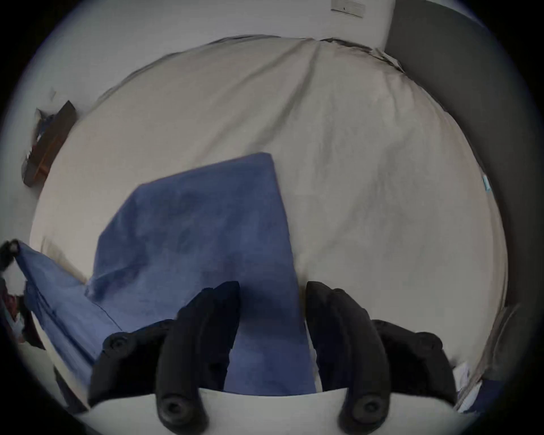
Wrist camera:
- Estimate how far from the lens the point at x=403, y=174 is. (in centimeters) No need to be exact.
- 13 cm
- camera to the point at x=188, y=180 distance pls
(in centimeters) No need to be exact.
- 12 cm
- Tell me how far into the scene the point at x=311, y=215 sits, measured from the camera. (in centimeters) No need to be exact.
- 12 cm
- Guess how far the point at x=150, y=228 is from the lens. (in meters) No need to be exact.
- 0.13 m
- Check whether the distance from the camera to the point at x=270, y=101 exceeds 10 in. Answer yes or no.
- No
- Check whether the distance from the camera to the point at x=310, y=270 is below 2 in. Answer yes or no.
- No
